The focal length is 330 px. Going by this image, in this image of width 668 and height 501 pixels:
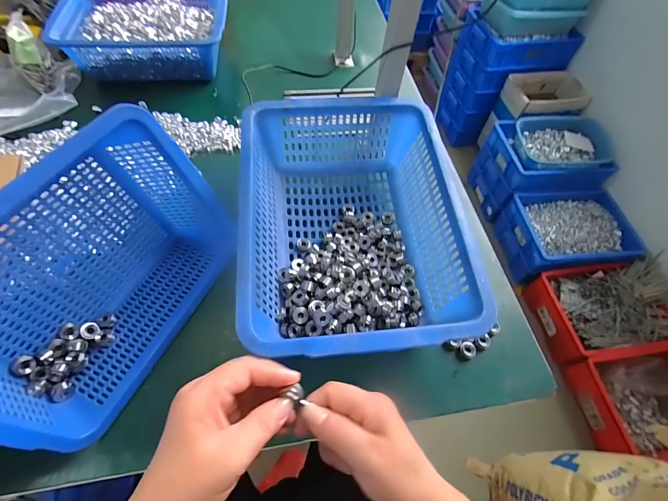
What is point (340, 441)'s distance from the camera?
0.246 m

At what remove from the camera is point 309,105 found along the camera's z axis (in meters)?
0.486

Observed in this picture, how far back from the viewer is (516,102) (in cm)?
154.0

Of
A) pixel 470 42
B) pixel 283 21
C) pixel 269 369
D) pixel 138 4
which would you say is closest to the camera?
pixel 269 369

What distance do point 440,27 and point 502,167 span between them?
92.1 centimetres

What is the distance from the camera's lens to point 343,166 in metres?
0.561

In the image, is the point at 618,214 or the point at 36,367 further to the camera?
the point at 618,214

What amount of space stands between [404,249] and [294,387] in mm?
290

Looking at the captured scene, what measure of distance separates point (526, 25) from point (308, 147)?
4.889 feet

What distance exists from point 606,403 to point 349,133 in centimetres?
118.1

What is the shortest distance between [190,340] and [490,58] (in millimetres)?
1709

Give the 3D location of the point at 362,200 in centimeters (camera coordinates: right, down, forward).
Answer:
(4.6, -8.2, 55.1)

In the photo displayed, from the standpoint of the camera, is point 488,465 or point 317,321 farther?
point 488,465

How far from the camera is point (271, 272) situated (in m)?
0.429

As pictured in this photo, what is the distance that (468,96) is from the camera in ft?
5.618

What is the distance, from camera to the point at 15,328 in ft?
1.188

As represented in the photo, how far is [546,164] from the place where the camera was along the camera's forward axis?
140.4 cm

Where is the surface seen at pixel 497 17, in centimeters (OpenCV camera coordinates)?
(73.4, -104.4, 149.3)

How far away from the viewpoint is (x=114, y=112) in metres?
0.327

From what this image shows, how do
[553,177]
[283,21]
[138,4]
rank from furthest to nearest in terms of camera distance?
[553,177]
[283,21]
[138,4]

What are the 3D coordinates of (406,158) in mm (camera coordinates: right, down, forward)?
(114, -146, 529)

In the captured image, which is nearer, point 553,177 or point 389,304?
point 389,304

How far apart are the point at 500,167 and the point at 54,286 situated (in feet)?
5.264
